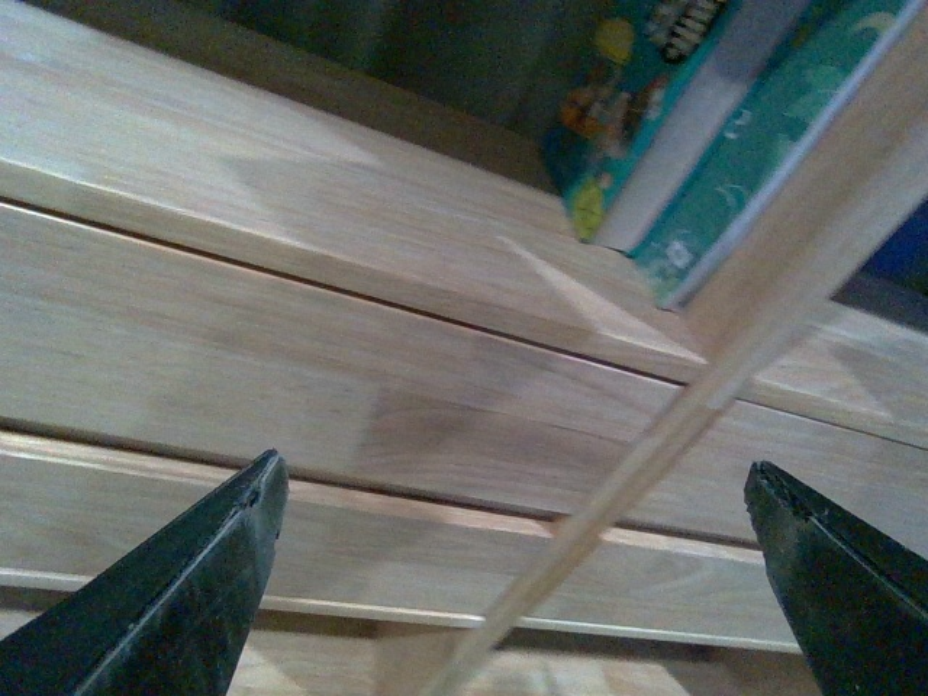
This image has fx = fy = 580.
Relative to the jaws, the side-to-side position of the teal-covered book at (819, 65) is 171 mm to the right.
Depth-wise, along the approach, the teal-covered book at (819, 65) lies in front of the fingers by 245 mm.
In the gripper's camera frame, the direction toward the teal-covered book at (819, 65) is up.
